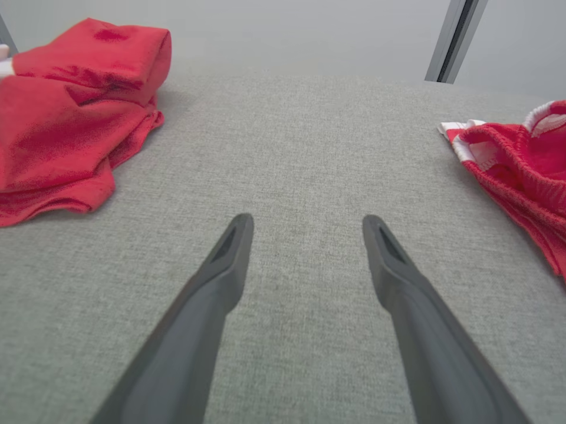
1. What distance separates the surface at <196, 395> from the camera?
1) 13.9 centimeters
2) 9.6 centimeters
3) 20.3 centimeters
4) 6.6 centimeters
4)
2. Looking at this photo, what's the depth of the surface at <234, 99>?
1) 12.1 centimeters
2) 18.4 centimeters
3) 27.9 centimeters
3)
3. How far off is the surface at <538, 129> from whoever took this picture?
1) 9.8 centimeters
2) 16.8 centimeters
2)
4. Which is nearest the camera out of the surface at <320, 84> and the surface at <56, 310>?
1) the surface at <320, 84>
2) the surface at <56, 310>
2)
